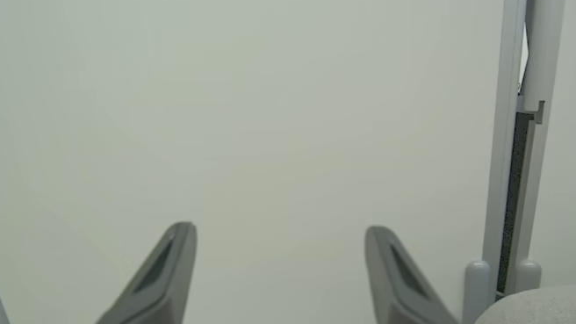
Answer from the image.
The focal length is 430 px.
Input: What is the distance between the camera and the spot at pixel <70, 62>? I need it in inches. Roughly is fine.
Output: 28 in
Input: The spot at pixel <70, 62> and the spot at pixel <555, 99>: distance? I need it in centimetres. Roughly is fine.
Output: 75 cm
